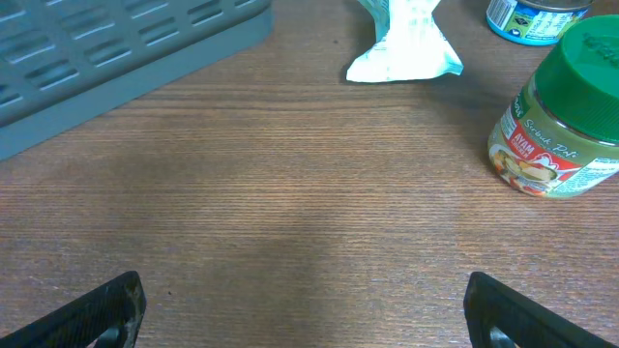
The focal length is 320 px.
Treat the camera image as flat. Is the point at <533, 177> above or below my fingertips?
above
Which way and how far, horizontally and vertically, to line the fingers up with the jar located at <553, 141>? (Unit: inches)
5.1 inches to the right and 0.7 inches up
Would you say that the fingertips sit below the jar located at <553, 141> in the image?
yes
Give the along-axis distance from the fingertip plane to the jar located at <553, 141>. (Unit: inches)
3.3 inches
